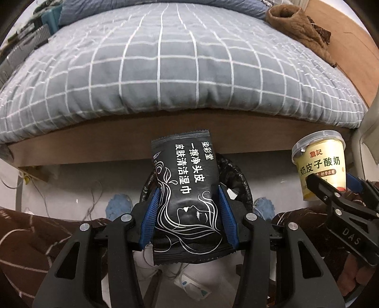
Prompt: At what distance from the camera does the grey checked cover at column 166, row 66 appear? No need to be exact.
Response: 16 centimetres

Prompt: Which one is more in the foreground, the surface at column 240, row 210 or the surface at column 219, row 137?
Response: the surface at column 240, row 210

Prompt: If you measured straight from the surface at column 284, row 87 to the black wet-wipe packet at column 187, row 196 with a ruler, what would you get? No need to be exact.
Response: 22 centimetres

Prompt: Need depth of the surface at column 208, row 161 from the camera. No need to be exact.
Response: 12 centimetres

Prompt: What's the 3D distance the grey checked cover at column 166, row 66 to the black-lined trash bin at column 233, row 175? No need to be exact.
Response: 30 centimetres

